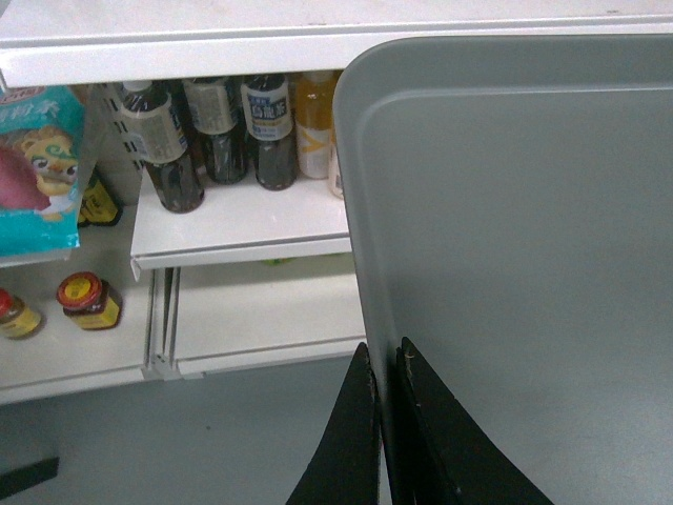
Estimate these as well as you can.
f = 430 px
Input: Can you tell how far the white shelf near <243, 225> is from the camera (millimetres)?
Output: 639
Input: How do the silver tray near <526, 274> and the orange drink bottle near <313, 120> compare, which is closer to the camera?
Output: silver tray
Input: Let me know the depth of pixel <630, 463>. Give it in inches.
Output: 4
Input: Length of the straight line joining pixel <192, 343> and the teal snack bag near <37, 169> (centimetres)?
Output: 40
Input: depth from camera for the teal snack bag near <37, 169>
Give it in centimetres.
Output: 56
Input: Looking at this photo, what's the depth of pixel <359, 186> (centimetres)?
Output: 13
